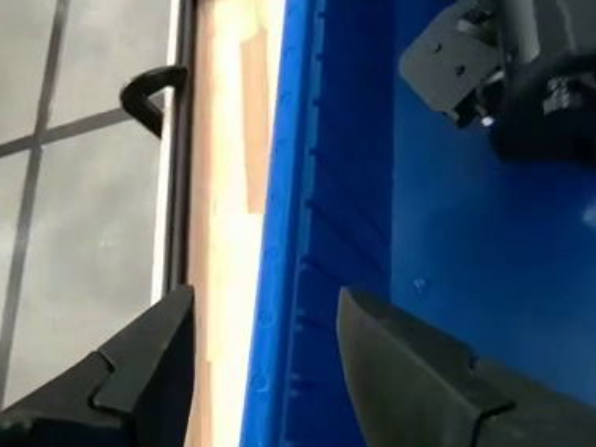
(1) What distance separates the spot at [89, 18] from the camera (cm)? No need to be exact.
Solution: 226
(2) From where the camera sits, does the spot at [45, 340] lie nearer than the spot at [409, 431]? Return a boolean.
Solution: False
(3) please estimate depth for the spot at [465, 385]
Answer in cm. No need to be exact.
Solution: 7
